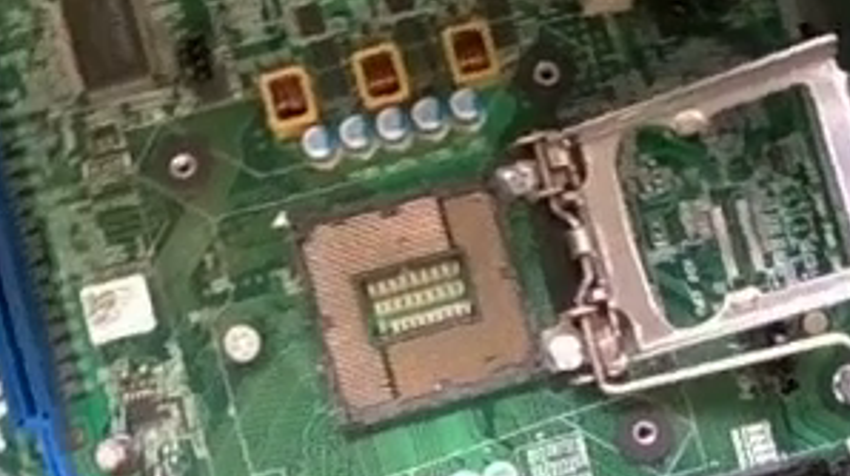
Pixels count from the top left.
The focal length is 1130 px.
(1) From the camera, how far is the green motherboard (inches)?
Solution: 9 in
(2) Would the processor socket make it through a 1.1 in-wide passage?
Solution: nope
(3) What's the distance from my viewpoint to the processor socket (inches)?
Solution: 9 in
